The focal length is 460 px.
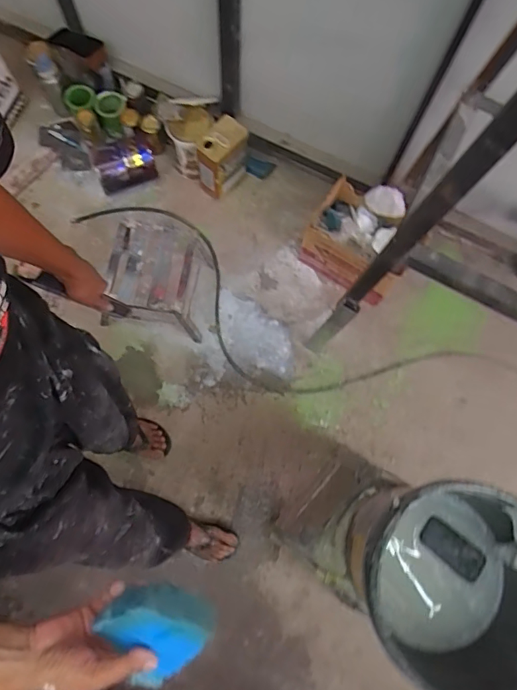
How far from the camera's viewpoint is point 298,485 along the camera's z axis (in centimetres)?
141.1

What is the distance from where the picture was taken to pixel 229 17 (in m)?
1.155

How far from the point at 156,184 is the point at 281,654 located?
1.519 metres

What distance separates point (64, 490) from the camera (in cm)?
66.0

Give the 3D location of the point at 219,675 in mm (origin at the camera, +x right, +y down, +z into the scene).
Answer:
(-107, 905, 1293)

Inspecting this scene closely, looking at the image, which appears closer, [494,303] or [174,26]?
[494,303]

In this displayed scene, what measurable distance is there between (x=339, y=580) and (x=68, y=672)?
2.065ft

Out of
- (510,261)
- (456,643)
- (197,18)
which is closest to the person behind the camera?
(456,643)

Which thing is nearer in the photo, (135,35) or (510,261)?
(135,35)

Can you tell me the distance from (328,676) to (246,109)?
174.4 cm

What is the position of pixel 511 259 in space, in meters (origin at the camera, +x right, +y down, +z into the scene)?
(0.833, -0.282, 1.518)

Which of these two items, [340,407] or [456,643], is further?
[340,407]

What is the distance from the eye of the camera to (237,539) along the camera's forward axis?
1337 mm

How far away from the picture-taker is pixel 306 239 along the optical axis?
146.6 cm

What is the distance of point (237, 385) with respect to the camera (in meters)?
1.509

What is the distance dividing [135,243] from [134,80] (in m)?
0.603

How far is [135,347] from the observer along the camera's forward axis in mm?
1516

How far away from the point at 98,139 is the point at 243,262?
635 mm

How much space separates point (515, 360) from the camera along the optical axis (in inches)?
59.16

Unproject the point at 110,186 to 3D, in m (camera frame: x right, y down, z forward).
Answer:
(-0.519, -0.556, 1.617)

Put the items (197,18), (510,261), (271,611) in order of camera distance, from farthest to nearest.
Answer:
(510,261) → (271,611) → (197,18)

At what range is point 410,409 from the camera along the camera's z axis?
1.494m

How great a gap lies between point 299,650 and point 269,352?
861mm
